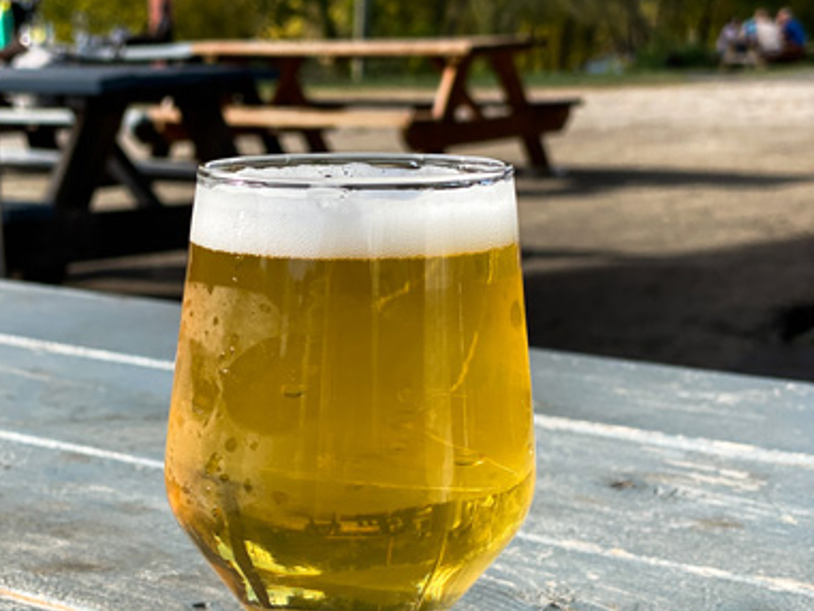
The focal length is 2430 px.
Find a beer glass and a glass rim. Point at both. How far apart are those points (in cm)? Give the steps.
Beer glass: pixel (353, 462), depth ≈ 50.5 cm
Glass rim: pixel (381, 180), depth ≈ 51.1 cm
Gap across the image ≈ 6.0 cm
Depth gap = 51.1 − 50.5 = 0.6 cm
Distance = √(gap across the image² + depth gap²) = √(6.0² + 0.6²) = 6.0 cm
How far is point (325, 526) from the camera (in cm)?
51.0
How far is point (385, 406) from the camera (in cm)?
50.5
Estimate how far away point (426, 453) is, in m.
0.51
